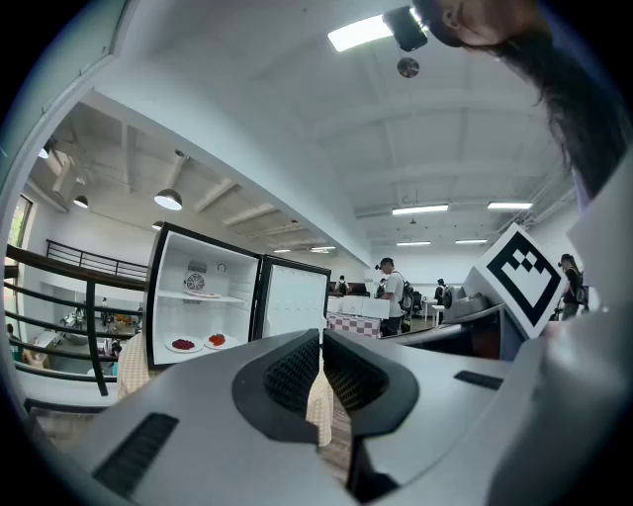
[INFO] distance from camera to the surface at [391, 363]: 5.7cm.
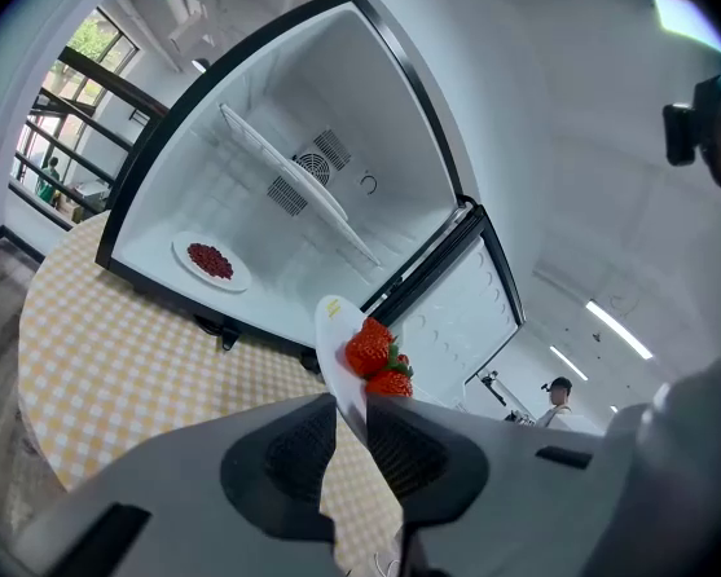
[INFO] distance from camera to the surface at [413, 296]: 35.3cm.
